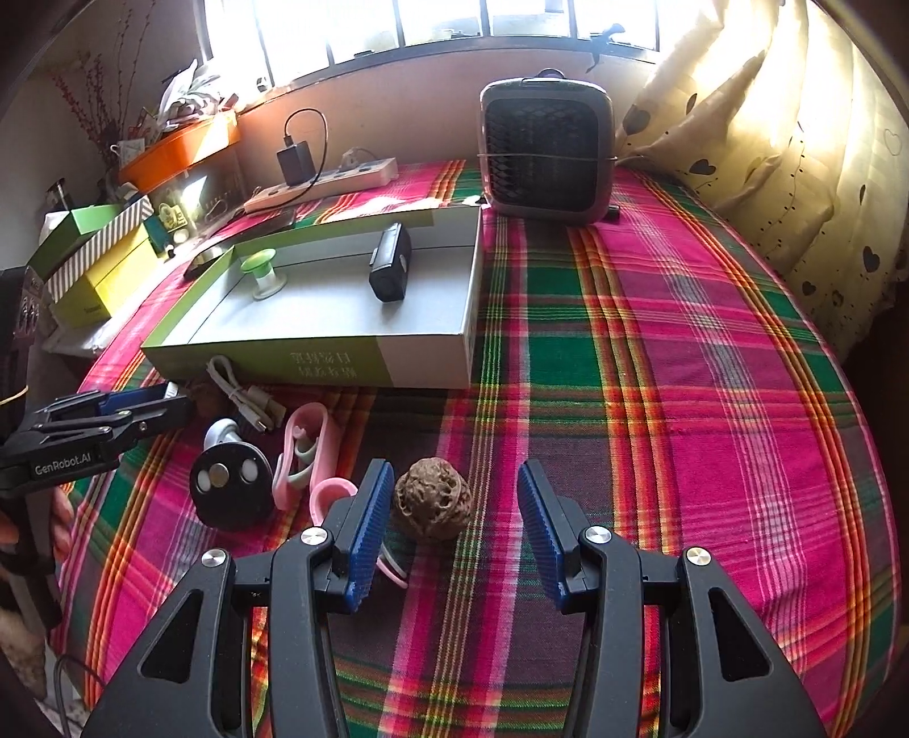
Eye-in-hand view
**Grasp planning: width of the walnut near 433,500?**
2.9 cm.

